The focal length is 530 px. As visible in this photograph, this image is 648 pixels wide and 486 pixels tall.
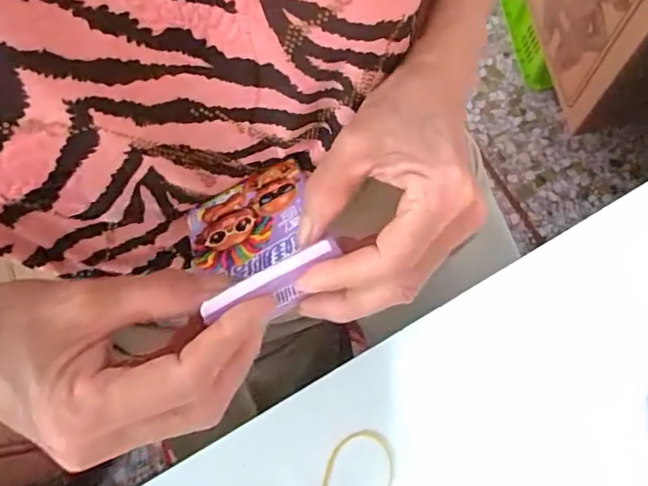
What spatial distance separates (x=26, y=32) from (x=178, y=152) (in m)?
0.084

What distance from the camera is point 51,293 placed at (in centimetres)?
23.9

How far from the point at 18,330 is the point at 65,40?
0.112 metres

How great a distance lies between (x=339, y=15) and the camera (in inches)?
8.30

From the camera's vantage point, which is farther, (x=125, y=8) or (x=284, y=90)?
(x=284, y=90)

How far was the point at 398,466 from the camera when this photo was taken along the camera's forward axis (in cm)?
34.6

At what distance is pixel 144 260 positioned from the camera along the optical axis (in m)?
0.330

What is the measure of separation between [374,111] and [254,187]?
85 mm

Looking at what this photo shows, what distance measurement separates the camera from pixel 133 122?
23.0 centimetres

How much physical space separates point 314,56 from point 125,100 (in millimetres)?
79

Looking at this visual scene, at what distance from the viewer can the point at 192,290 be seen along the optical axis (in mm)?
246

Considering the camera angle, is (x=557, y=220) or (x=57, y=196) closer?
(x=57, y=196)

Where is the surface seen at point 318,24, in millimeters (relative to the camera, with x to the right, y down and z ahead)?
(-2, -93, 215)

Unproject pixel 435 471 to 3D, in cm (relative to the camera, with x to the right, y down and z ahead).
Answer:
(7.3, 13.7, 34.9)

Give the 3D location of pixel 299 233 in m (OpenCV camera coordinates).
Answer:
(-0.009, -0.007, 0.255)

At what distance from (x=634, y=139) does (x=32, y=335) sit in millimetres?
1101

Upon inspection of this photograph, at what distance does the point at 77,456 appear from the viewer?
23.6cm

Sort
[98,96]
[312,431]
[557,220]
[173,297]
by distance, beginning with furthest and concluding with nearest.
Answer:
[557,220], [312,431], [173,297], [98,96]

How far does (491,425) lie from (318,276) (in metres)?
0.193

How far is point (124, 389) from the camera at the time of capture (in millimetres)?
224

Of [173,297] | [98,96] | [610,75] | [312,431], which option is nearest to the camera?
[98,96]

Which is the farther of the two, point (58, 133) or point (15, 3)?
point (58, 133)

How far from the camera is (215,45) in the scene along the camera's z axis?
224mm
